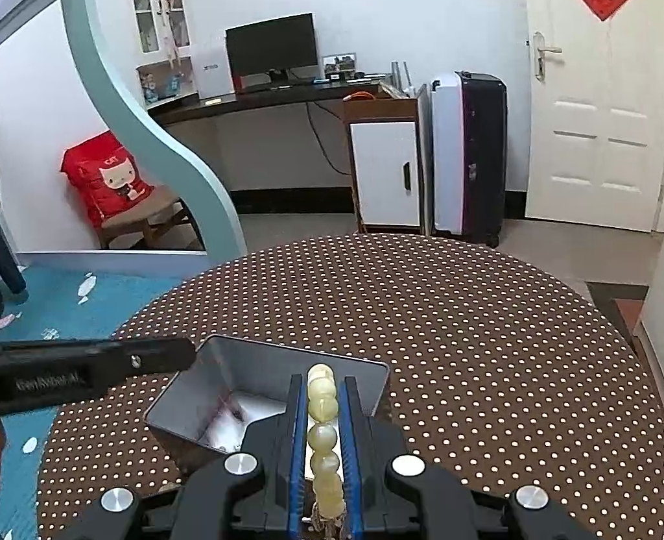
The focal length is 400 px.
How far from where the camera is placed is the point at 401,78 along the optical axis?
191.6 cm

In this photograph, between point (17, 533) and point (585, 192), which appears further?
point (585, 192)

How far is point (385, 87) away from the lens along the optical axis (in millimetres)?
1514

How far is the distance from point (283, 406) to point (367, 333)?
11.3 centimetres

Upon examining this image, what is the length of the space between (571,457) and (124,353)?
0.295 metres

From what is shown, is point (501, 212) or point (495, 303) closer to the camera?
point (495, 303)

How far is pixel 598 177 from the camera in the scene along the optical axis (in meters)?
1.771

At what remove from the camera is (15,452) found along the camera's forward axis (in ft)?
1.896

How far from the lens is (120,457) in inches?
10.92

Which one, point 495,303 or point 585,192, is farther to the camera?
point 585,192

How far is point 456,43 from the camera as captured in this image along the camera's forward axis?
1.754m

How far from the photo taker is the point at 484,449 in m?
0.255

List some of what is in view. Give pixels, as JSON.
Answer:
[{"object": "pale bead bracelet", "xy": [323, 431]}]

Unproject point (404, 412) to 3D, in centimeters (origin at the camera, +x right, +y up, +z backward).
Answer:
(5.8, -11.1, -29.7)

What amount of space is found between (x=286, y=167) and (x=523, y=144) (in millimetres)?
1416

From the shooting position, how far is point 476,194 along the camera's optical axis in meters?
1.715

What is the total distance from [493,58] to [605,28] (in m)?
0.645

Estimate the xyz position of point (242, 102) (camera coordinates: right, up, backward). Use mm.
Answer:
(-431, 820, -1801)
